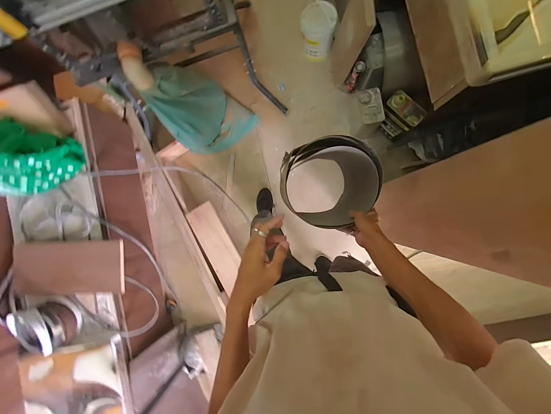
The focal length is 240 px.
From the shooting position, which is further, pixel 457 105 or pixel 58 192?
pixel 457 105

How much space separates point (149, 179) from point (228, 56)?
84.7 cm

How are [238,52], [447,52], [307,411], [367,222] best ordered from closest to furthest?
[307,411], [367,222], [447,52], [238,52]

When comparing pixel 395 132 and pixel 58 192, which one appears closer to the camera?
pixel 58 192

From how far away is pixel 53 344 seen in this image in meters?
0.99

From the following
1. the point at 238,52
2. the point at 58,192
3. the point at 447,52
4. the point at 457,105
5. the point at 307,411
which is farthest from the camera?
the point at 238,52

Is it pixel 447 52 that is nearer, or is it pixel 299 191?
pixel 447 52

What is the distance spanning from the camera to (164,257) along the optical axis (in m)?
1.49

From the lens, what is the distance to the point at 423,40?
27.97 inches

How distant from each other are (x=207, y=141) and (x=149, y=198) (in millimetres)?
522

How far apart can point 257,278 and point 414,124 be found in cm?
106.0

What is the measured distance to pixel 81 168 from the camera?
108.6 cm

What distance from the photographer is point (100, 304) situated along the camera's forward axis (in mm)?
1075

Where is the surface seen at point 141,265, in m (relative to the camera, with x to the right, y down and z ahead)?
(-0.659, 0.288, 1.198)

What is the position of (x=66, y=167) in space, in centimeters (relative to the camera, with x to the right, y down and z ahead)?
(-87.5, -16.4, 102.4)

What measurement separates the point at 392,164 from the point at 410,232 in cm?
77.3

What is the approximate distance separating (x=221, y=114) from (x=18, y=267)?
1111mm

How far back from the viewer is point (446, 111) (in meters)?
1.22

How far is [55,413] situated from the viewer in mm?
1040

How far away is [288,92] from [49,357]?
167.0cm

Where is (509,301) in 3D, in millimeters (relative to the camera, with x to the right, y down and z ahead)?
(1056, 426, 1102)

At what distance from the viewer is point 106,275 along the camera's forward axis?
1.13m

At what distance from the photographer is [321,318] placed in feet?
1.22
